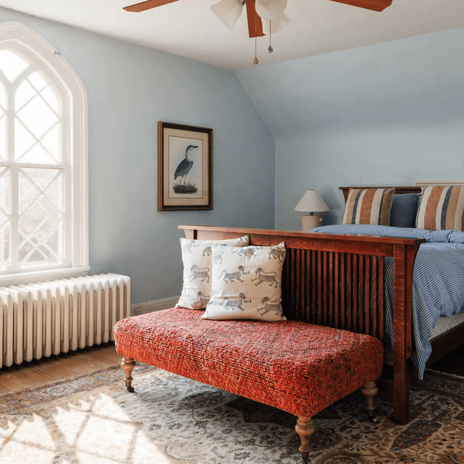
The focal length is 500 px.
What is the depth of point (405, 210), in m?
4.305
